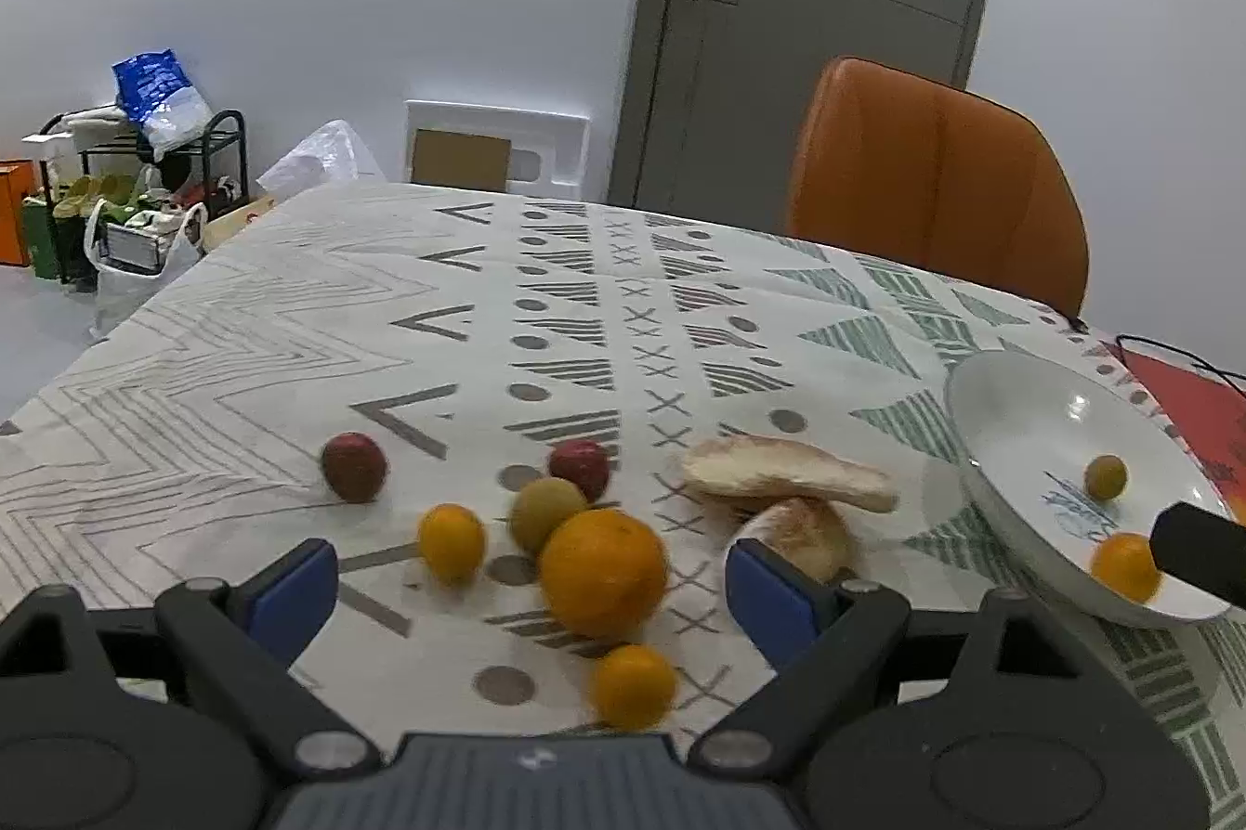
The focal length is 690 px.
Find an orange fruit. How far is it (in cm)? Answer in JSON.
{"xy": [600, 566], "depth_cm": 20.0}
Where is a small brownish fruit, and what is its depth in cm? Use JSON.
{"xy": [353, 466], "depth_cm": 24.5}
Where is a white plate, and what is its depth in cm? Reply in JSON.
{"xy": [1029, 420], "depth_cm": 32.7}
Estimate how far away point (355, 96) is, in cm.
164.4
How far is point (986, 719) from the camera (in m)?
0.06
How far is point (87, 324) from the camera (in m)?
1.61
